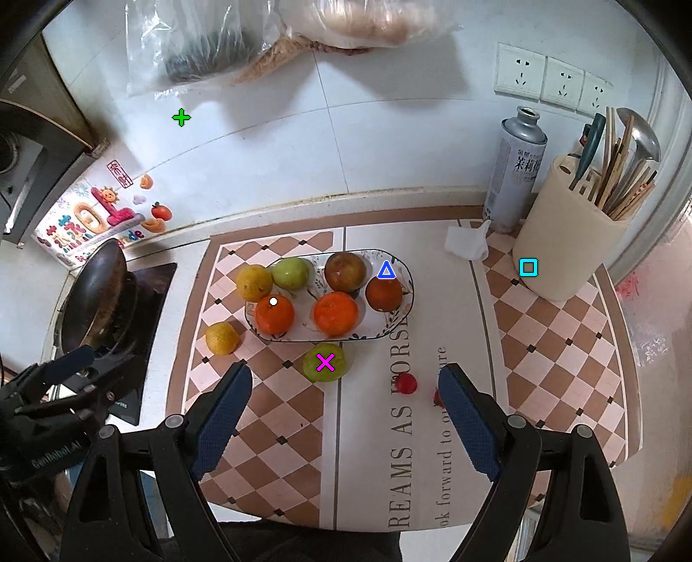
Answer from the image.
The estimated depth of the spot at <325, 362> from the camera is 34.3cm.
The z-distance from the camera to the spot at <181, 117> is 31.5cm.
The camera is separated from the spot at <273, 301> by 39.5cm.
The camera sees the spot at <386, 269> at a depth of 43.4cm.
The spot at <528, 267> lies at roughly 36.2cm from the camera.
